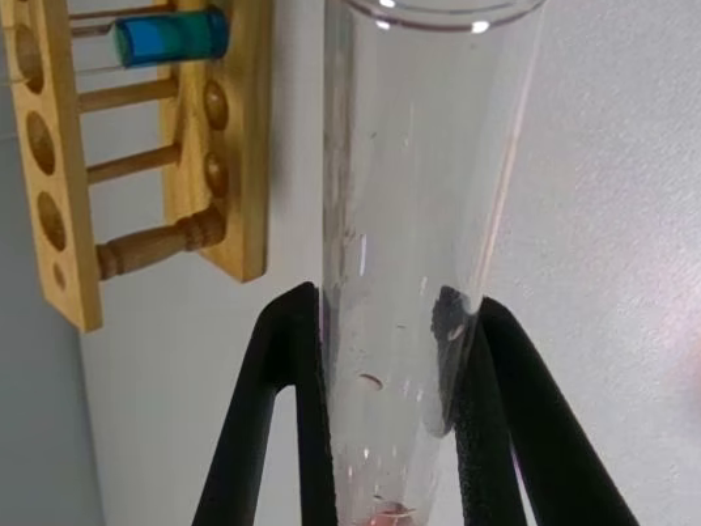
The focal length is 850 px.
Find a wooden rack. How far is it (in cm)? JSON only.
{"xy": [211, 96], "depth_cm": 34.3}
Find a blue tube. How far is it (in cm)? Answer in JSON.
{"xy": [182, 37], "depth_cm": 30.6}
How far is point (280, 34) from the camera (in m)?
0.312
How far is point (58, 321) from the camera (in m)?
0.603
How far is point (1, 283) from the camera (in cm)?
56.2
